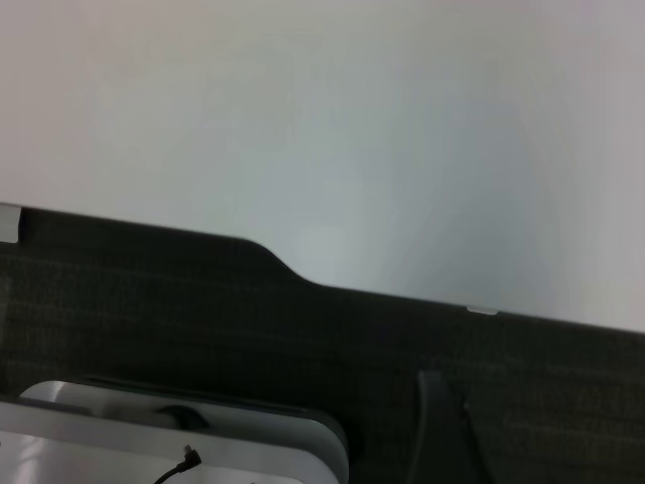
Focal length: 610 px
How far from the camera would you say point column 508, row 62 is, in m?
0.440
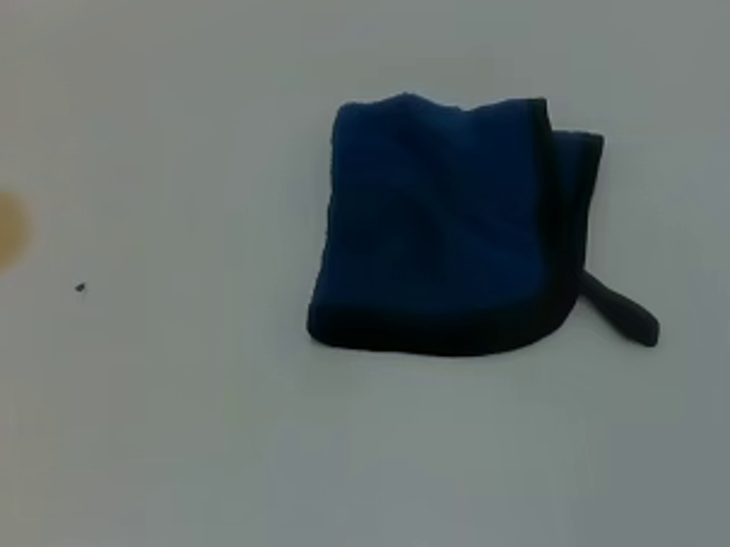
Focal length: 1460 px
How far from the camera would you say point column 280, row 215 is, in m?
0.620
